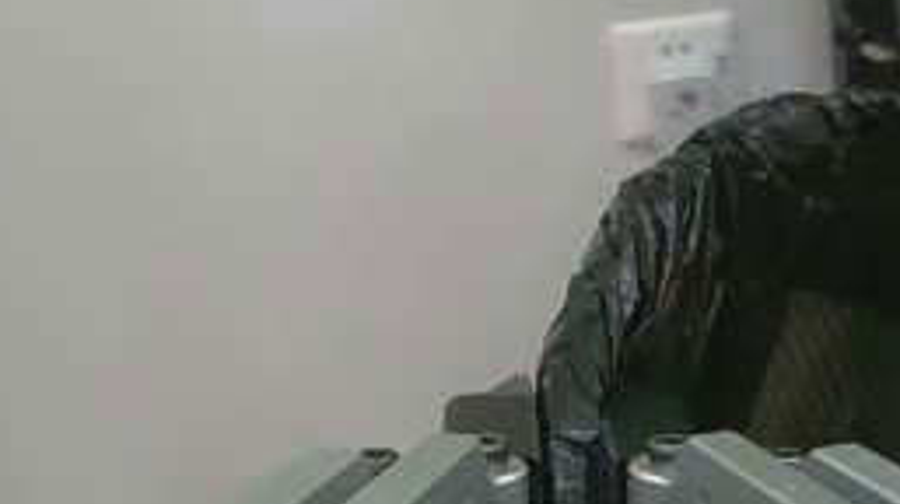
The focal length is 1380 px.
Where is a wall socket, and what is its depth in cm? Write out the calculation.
Position in the image: (670, 64)
Edge pixels: (614, 88), (729, 78)
Apparent size = sqrt((729 - 614)**2 + (88 - 78)**2) = 115 px
Actual size ~ 7.8 cm
Depth = focal length * actual size / apparent size = 1380 * 7.8 / 115 = 93.6 cm
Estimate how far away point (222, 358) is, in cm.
97.6
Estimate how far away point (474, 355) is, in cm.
98.4
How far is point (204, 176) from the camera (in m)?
0.949
